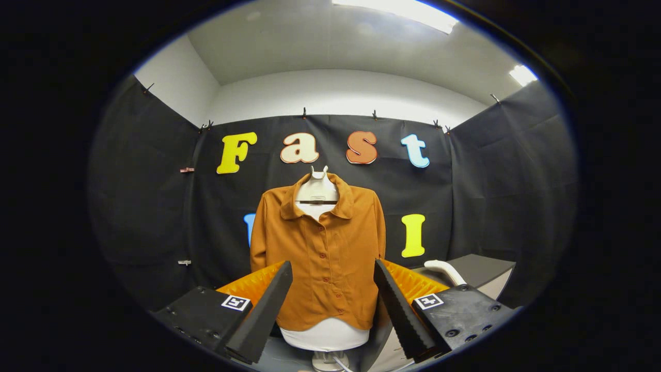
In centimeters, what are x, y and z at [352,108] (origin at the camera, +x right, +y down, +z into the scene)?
(15.0, -77.4, 119.4)

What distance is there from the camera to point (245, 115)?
1.18 metres

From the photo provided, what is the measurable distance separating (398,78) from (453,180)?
1407 millimetres

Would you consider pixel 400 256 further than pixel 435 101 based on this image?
No

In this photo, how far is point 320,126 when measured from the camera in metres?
1.04

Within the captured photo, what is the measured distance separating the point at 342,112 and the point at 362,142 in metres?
0.39

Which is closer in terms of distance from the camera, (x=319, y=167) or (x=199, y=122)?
(x=319, y=167)

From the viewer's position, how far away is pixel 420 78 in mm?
1374

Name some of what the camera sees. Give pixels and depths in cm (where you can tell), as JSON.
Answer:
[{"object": "white curved handle", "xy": [445, 271], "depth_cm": 41.5}, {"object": "thin white cord", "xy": [339, 361]}, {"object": "white mannequin torso", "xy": [316, 190], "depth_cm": 53.7}, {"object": "orange-brown buttoned shirt", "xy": [320, 258], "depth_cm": 46.0}]

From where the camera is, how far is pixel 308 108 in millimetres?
1164

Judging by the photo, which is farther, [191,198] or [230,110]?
[230,110]

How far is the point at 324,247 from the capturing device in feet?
1.54

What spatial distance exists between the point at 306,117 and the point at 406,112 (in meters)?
0.86

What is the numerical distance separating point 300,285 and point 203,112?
202.7cm

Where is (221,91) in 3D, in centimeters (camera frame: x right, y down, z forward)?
(-131.1, -135.5, 127.4)

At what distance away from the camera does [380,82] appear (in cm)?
131.4

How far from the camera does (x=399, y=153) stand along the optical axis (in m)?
1.04

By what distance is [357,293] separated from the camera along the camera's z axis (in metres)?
0.44
